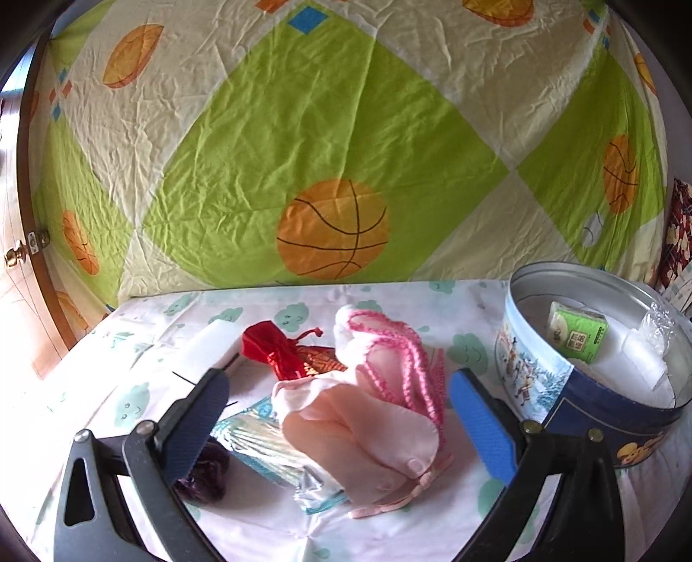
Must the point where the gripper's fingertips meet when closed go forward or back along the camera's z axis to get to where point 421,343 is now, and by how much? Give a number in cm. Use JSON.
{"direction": "forward", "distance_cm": 2.4}

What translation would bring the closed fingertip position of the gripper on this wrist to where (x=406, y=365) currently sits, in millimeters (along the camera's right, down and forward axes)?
(41, 6, 18)

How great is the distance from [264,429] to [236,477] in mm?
46

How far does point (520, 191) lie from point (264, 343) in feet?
1.28

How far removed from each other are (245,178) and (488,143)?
314mm

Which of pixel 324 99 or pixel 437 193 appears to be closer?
pixel 324 99

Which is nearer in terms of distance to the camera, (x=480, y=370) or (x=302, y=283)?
(x=480, y=370)

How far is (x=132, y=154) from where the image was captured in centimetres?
26.9

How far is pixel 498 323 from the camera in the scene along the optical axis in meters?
0.28

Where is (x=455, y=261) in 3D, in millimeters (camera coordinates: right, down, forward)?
(176, -51, 369)

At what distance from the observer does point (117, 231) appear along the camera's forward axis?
0.34 metres

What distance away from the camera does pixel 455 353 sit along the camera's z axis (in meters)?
0.24

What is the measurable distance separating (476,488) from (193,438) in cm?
16.6

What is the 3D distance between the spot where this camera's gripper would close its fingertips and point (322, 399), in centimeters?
2.2

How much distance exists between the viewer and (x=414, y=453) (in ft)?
0.43

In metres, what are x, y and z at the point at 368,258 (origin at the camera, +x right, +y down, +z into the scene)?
(0.042, -0.051, 0.363)

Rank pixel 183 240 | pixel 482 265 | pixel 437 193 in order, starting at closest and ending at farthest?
pixel 437 193 < pixel 183 240 < pixel 482 265

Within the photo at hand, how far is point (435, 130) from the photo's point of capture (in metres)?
0.25

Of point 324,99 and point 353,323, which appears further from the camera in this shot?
point 324,99

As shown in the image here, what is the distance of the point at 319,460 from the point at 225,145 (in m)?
0.34

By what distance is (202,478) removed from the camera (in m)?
0.12

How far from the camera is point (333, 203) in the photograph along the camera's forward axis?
30.8cm

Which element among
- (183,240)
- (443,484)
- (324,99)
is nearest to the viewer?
(443,484)

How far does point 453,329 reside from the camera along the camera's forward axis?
27.6cm

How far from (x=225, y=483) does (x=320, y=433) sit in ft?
0.29

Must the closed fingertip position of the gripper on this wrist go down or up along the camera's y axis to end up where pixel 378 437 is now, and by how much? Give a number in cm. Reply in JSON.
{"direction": "down", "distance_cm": 4.8}

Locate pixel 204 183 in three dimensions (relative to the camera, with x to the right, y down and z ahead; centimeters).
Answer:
(-17.8, -15.0, 29.7)
